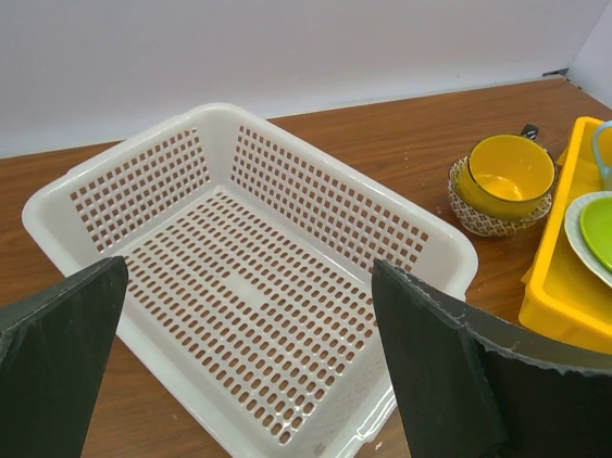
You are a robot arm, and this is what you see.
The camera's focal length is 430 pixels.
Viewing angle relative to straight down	42 degrees
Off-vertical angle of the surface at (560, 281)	88 degrees
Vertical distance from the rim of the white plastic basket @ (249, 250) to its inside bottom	10.1 centimeters
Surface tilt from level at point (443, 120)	0 degrees
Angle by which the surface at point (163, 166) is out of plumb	16 degrees
